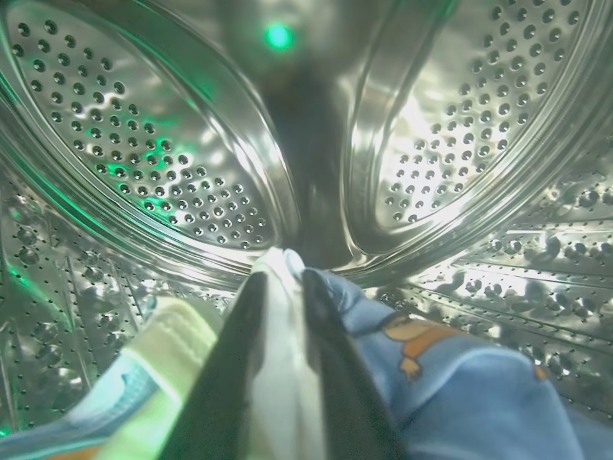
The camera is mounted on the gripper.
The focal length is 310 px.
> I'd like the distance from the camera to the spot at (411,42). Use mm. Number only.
241
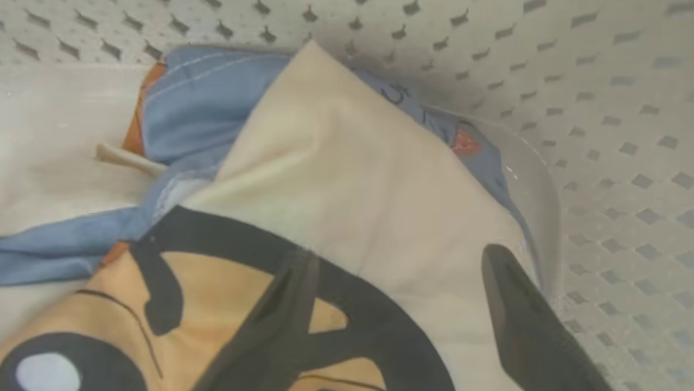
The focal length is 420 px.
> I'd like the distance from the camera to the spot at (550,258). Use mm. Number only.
163
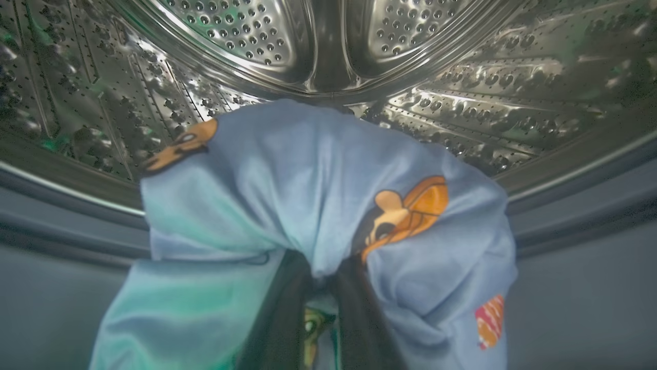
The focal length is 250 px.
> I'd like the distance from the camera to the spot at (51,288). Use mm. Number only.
106
